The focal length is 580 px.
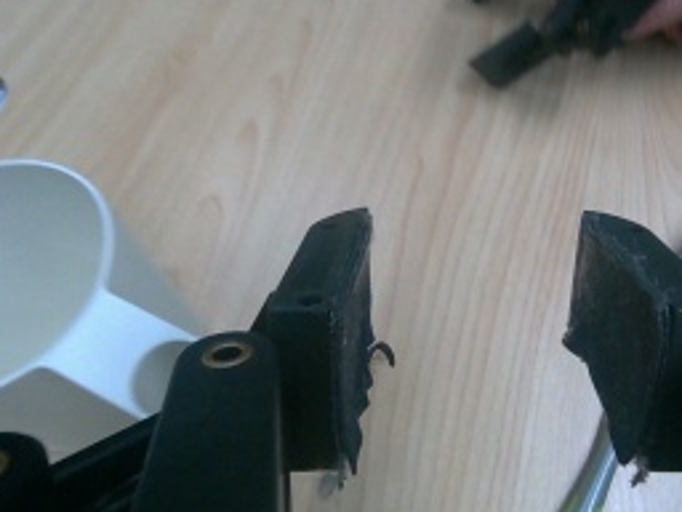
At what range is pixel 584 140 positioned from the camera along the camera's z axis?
28.7 centimetres

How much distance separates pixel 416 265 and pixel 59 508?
20.9cm

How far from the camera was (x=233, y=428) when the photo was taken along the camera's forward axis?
6.3 cm

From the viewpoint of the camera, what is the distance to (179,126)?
32.3cm

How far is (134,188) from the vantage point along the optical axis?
306 millimetres

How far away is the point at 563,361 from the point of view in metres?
0.234

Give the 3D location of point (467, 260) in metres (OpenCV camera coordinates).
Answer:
(0.059, 0.002, 0.262)

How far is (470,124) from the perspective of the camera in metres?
0.301

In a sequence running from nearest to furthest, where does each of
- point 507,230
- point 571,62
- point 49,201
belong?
point 49,201 < point 507,230 < point 571,62

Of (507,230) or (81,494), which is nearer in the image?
(81,494)

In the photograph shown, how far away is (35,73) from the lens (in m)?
0.356

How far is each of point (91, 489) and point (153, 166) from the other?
0.855 ft

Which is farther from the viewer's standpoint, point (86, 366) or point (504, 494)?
point (504, 494)

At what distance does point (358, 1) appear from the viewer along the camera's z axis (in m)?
0.360

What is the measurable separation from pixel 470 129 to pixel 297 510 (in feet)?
0.651

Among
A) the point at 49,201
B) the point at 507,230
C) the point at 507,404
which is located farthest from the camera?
the point at 507,230

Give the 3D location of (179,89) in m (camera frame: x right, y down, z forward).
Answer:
(-0.089, -0.094, 0.337)

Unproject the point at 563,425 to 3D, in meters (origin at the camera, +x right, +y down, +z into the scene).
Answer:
(0.088, 0.067, 0.221)

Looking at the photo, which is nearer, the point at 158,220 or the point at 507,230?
the point at 507,230

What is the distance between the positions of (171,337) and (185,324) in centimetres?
7.6

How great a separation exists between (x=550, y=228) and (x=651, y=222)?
0.050 metres

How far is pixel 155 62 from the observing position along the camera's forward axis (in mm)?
350
